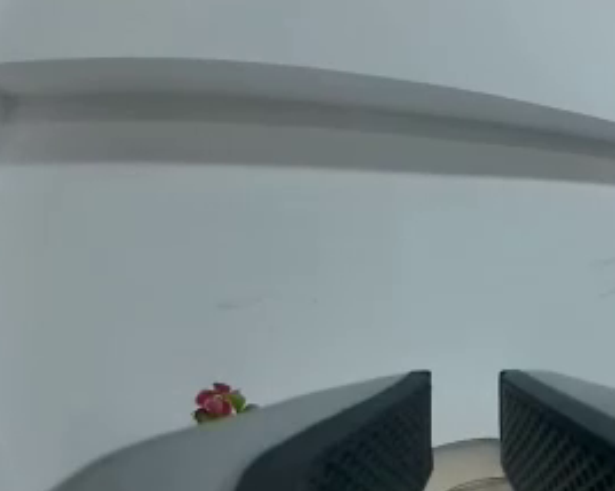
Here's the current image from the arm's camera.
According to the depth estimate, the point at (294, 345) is 77.0 centimeters from the camera.
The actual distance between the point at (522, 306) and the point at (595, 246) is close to 35.7 centimeters.
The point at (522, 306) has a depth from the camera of 79.4 centimeters.
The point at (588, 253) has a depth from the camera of 81.6 centimeters.
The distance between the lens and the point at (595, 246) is 81.8 centimeters.
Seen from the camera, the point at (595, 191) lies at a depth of 83.5 centimeters.
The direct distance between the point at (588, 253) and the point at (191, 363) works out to 109.9 centimeters.
